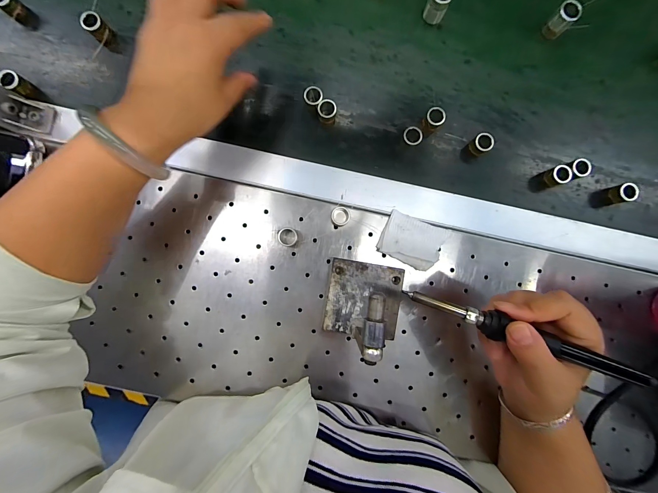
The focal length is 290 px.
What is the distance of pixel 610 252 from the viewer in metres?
0.333

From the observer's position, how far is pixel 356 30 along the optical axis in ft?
1.116

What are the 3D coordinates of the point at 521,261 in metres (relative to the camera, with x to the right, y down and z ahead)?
(0.218, 0.017, 0.328)

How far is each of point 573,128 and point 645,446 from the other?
0.377 m

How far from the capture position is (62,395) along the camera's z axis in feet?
0.699

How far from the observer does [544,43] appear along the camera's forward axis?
0.348 metres

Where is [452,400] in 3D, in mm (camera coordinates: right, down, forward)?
(138, 172, 324)

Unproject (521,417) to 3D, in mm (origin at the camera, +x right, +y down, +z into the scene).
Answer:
(171, 151, 257)

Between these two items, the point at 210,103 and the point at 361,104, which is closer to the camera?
the point at 210,103

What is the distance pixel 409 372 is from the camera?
324 millimetres

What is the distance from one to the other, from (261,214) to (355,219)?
105 millimetres

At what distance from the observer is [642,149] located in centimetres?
35.7

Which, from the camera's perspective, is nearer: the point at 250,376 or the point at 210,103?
the point at 210,103

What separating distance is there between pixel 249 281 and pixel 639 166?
0.484 meters

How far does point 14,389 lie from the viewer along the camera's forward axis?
180 mm

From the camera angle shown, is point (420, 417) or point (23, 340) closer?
point (23, 340)

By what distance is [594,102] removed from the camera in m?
0.347

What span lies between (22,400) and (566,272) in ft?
1.615

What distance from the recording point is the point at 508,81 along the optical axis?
1.119 ft

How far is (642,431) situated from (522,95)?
1.348ft

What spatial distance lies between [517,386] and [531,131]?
0.930 ft
